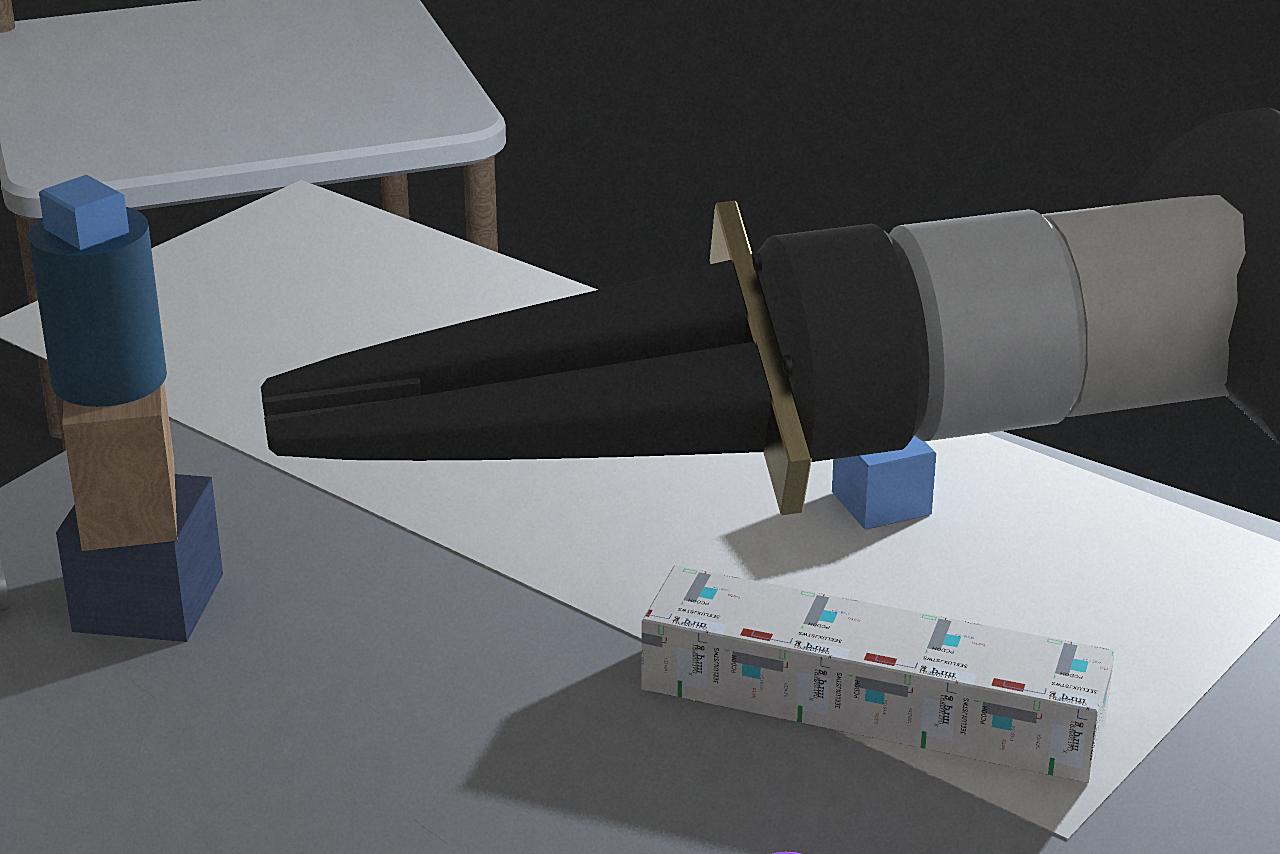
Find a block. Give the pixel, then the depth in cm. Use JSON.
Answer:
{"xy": [84, 212], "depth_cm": 92.3}

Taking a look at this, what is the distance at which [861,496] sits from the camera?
1087mm

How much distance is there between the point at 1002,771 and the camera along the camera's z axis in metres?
0.938

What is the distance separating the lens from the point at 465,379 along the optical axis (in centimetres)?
57.8

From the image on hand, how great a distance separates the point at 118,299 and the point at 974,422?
18.64 inches

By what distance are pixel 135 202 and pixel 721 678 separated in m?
1.103

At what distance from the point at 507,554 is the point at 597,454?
1.661 feet

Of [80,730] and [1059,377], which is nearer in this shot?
[1059,377]

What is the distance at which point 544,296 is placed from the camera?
1.300 m

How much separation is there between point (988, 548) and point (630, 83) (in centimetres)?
228.9

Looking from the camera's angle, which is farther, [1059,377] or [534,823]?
[534,823]

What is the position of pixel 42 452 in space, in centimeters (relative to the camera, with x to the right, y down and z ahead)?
(-63.6, 2.7, 241.8)

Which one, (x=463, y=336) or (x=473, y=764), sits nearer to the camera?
(x=463, y=336)

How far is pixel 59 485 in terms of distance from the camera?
1.130 meters

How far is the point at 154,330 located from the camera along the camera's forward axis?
96.6 centimetres

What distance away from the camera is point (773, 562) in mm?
1069

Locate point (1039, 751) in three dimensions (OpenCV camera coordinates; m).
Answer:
(0.164, 0.133, 0.930)

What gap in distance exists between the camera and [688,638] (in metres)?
0.962
